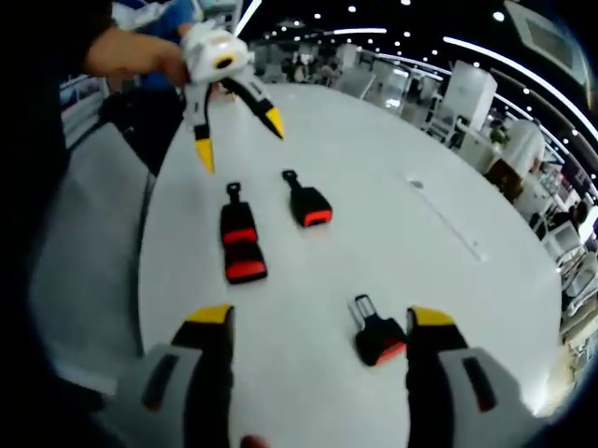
Operator: Estimate depth: the spot at (282, 269). A rough figure will do.
Robot: 26 cm
Operator: Depth to the spot at (190, 171), please. A rough figure will do.
Robot: 38 cm
Operator: How far apart, point to point, are the spot at (282, 269) and the spot at (446, 138)? A rough figure will do.
Robot: 320 cm
Operator: How much depth separates the spot at (260, 391) from the spot at (284, 329)? A rough figure will do.
Robot: 6 cm
Operator: Need depth of the spot at (256, 202) from the camera. A rough figure will do.
Robot: 34 cm
Operator: What is the true 3D distance from the spot at (256, 202) to the spot at (260, 391)? A rough figure will do.
Robot: 29 cm
